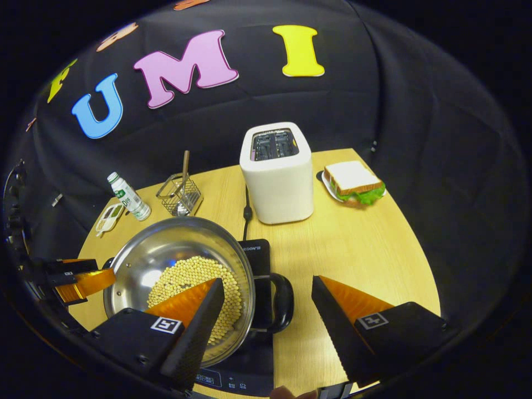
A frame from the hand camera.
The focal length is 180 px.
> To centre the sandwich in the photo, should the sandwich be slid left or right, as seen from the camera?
Left.
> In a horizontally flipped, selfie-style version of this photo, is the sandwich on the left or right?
Left.
